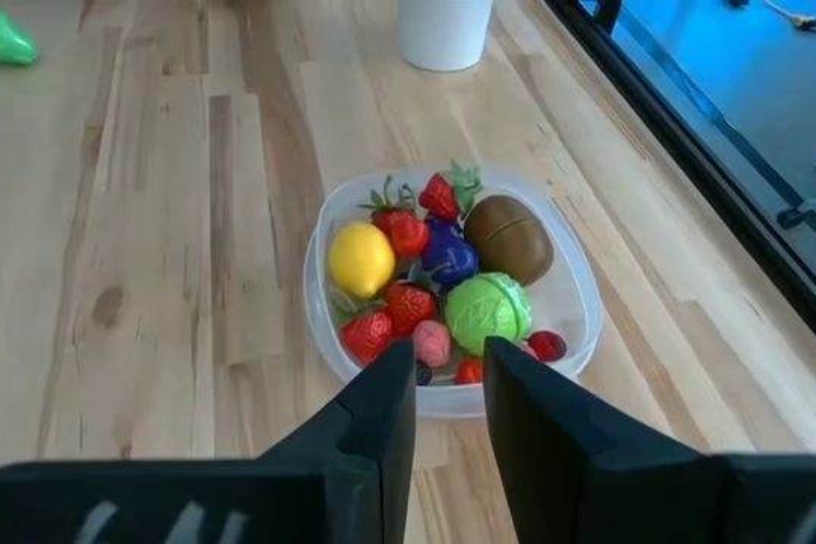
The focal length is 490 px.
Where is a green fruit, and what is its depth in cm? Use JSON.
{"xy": [488, 307], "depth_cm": 29.0}
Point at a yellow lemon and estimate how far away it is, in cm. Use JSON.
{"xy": [361, 254], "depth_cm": 30.5}
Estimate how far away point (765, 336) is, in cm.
34.5
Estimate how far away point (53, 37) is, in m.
0.496
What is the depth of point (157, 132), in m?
0.422
